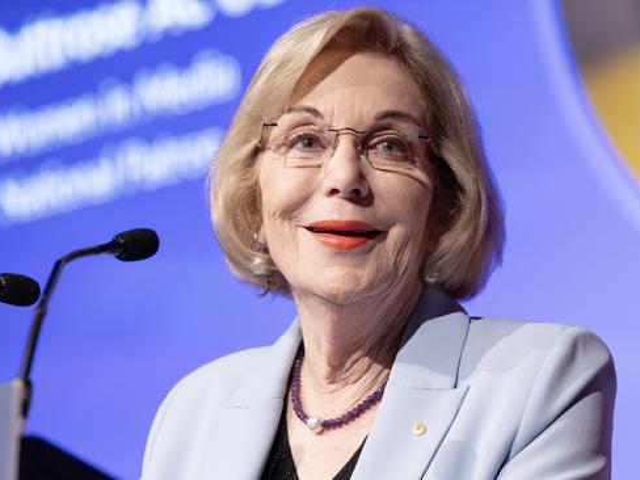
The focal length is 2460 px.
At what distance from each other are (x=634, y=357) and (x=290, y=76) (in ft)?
6.96

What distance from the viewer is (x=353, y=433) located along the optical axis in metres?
4.96

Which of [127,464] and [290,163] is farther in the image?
[127,464]

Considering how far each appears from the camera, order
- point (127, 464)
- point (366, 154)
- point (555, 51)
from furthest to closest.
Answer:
1. point (127, 464)
2. point (555, 51)
3. point (366, 154)

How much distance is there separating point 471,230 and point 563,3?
7.25ft

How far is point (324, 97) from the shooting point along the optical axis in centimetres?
497

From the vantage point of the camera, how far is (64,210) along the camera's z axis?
930 centimetres

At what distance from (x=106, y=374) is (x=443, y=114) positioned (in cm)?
410

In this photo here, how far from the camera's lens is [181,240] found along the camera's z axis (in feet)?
28.9

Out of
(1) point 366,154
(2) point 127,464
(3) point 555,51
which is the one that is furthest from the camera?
(2) point 127,464

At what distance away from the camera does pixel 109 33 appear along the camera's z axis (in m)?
9.28

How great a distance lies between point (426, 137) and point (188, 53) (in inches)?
153

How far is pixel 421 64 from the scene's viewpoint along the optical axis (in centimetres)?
515

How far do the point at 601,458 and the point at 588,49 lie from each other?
9.02ft

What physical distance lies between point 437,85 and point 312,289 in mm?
567

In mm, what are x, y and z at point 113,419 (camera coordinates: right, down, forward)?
(-748, 648, 8924)

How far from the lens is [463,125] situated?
5161 millimetres

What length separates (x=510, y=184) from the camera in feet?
23.9

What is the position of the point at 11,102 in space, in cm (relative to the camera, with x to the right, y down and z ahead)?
(-121, -54, 967)

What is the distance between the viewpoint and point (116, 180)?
9.06 metres

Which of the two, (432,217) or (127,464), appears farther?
(127,464)

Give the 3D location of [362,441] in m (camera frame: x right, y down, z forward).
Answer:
(0.08, 0.40, 4.91)

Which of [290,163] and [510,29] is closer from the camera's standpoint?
[290,163]
